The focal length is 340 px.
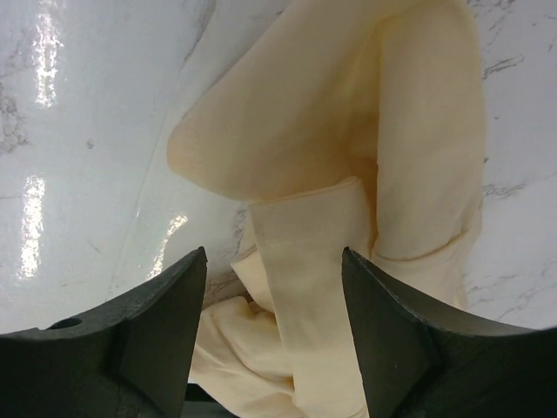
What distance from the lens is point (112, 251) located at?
8.01 inches

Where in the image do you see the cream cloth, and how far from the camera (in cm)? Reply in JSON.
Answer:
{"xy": [312, 286], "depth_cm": 14.8}

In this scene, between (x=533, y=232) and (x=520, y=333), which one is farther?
(x=533, y=232)

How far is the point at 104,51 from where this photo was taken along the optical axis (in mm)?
133

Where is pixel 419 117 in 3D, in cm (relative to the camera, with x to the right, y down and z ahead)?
(4.9, -3.1, 11.6)

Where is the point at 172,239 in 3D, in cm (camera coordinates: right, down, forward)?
(-6.2, 1.8, 20.3)

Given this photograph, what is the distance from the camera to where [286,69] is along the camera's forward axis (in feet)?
0.413

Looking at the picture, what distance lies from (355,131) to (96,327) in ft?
0.418

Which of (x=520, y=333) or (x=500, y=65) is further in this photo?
(x=500, y=65)

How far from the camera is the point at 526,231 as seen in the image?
0.822 ft

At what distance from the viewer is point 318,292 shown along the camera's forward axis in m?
0.149

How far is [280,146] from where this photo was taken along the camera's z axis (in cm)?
14.4

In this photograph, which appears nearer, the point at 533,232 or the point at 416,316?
the point at 416,316

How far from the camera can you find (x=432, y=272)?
5.82 inches

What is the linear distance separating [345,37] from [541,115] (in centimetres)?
13.5

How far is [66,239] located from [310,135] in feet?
0.493

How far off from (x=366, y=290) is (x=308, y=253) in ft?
0.124

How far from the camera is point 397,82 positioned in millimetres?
114
